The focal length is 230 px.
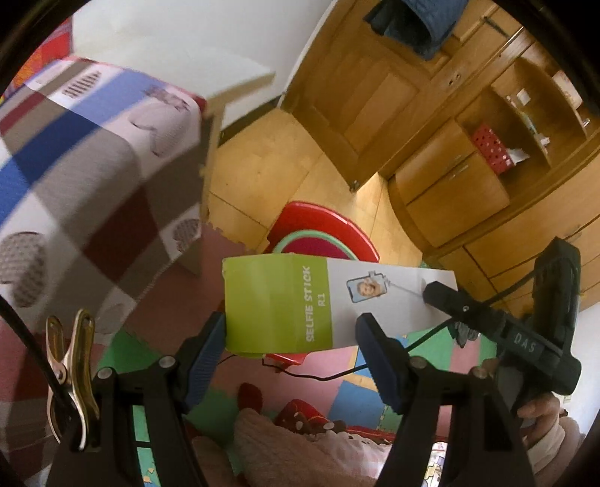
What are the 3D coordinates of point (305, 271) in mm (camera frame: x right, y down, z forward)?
(8, 8, 117)

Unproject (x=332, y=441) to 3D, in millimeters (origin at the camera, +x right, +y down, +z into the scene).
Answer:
(86, 379, 351)

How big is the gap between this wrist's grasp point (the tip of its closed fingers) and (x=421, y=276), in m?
0.11

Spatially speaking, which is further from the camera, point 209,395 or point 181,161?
point 209,395

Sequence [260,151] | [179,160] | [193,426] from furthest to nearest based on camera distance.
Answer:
[260,151] > [193,426] > [179,160]

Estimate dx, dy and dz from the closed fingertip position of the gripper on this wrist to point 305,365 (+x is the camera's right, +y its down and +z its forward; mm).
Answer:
(64, 409, 724)

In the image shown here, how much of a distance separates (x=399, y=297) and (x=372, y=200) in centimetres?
141.7

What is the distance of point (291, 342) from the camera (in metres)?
0.10

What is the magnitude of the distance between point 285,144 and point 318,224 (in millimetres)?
1003

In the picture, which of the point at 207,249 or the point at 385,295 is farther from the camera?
the point at 207,249

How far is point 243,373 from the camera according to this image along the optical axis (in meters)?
0.76

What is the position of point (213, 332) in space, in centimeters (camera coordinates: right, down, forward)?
(-3.4, 3.4, 9.5)

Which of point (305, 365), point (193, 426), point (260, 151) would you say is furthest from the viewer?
point (260, 151)

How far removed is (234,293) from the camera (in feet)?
0.36

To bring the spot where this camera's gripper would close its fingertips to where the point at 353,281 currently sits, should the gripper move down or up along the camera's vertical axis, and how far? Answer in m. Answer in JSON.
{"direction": "up", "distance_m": 0.020}

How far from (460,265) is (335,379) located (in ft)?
3.62

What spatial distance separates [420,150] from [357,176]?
48.7cm

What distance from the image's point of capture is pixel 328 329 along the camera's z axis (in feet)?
0.37

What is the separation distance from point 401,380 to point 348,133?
1425 mm

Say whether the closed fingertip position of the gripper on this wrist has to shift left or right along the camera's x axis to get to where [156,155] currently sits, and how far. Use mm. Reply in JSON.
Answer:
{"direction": "left", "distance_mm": 104}

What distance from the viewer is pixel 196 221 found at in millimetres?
271

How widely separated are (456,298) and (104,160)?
0.864 feet

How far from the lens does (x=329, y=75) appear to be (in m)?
1.07

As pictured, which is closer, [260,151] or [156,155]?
[156,155]

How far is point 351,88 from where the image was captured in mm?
1029

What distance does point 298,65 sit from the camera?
1.16 m

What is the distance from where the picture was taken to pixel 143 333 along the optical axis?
67.2cm
